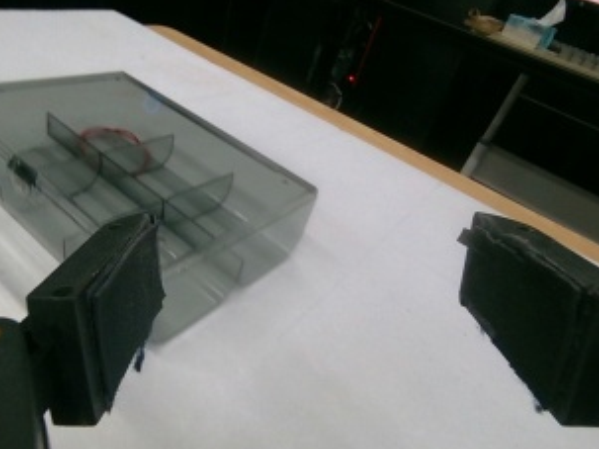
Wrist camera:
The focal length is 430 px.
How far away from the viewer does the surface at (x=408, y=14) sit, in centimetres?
About 110.8 centimetres.
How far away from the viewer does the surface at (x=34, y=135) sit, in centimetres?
About 28.0 centimetres.
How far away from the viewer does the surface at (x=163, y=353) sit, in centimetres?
About 19.2 centimetres.
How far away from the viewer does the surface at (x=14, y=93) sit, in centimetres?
About 25.5 centimetres.
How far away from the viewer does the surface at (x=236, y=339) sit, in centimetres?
About 21.1 centimetres.
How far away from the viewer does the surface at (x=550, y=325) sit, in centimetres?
About 7.6 centimetres.
